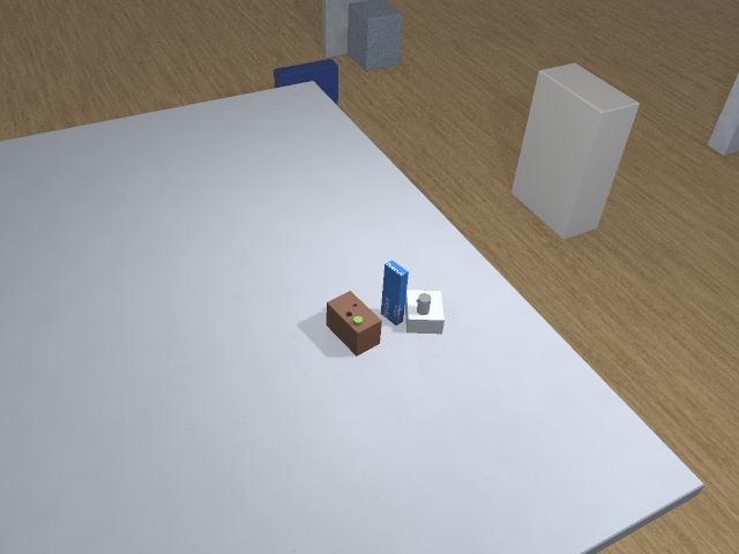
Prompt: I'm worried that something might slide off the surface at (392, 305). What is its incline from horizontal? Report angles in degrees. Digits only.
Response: 90

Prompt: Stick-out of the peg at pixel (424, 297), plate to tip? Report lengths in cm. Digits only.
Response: 2.9

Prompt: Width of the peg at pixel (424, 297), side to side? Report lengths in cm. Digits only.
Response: 2.0

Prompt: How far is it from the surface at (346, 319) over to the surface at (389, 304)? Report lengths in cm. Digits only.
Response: 8.5

